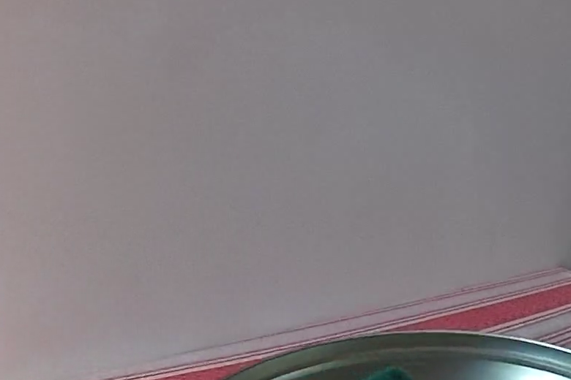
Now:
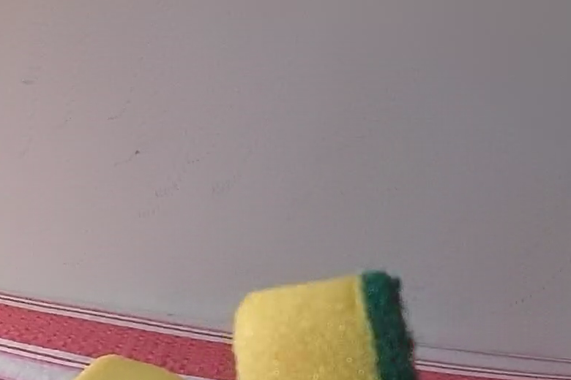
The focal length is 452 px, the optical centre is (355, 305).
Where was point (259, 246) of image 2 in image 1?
[27, 308]
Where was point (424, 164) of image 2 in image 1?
[136, 180]
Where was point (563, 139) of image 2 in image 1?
[273, 100]
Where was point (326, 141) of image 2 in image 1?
[45, 195]
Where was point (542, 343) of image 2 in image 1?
[340, 302]
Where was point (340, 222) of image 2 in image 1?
[81, 261]
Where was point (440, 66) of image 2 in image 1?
[121, 86]
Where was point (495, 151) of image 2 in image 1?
[203, 140]
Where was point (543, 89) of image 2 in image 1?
[235, 63]
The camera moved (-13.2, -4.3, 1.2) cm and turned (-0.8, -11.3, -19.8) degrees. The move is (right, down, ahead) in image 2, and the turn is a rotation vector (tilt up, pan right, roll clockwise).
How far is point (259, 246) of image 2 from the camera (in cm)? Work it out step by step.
Same point in image 1: (27, 308)
Lens distortion: too large to triangulate
Estimated depth ~ 37.2 cm
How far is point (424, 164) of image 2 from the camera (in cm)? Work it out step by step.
Same point in image 1: (136, 180)
Lens distortion: too large to triangulate
Estimated depth ~ 37.1 cm
